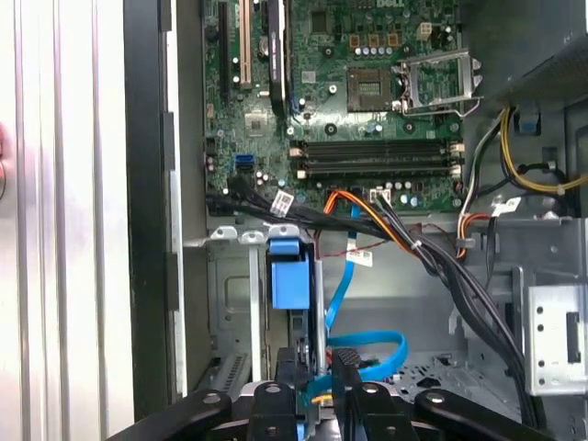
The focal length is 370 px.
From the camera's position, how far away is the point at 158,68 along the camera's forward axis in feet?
0.629

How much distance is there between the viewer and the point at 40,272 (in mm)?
369

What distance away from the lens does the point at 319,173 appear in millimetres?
325

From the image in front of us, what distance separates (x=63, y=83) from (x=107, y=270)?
19.8cm

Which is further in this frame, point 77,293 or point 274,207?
point 77,293

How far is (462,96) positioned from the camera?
0.324 metres

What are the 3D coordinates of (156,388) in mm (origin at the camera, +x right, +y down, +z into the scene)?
(-72, 87, 191)

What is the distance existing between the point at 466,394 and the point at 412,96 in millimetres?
261

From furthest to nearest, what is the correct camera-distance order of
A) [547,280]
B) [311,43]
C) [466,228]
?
[311,43], [466,228], [547,280]

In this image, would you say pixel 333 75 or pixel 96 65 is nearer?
pixel 333 75

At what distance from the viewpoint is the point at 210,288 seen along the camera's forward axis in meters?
0.363

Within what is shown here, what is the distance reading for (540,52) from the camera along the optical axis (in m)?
0.244

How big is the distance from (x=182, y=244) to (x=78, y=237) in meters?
0.232

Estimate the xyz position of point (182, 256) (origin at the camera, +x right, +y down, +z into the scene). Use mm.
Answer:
(-60, 18, 199)

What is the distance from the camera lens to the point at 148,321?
0.192 m

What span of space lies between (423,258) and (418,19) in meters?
0.233

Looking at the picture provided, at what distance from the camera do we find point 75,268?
1.212ft

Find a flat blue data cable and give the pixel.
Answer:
[371,337]
